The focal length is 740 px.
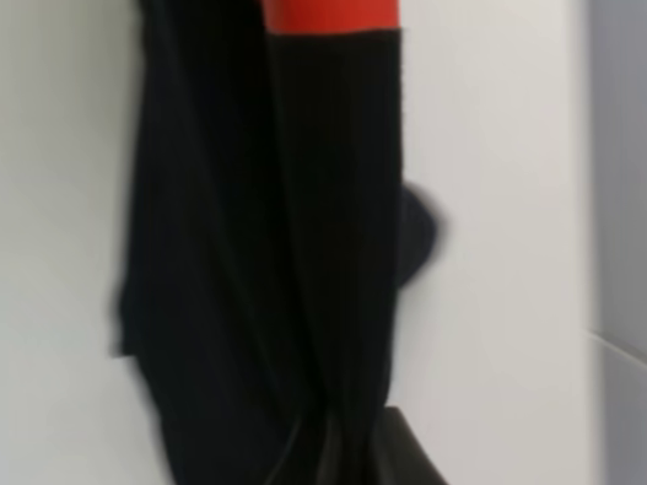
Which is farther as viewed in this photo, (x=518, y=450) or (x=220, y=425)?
(x=518, y=450)

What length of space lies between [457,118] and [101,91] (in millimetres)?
173

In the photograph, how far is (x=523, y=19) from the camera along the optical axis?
1.216 feet

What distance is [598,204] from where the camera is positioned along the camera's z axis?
0.529 m

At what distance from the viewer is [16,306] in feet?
1.033

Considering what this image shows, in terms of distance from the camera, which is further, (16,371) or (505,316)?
(505,316)

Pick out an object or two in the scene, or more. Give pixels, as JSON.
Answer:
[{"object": "cloth", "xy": [249, 254]}]

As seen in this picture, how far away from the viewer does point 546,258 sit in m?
0.429

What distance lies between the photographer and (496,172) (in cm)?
39.4

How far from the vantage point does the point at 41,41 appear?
285 millimetres

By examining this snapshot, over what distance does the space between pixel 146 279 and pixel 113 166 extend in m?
0.051

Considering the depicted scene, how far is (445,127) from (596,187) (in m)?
0.203

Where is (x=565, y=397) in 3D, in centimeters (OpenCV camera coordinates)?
(15.3, 9.8, 47.2)

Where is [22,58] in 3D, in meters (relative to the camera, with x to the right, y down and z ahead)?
(-0.114, -0.070, 0.284)

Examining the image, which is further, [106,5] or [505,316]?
[505,316]

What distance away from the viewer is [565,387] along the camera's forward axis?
0.469m

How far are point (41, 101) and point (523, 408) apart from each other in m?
0.328

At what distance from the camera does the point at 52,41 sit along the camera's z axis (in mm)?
286
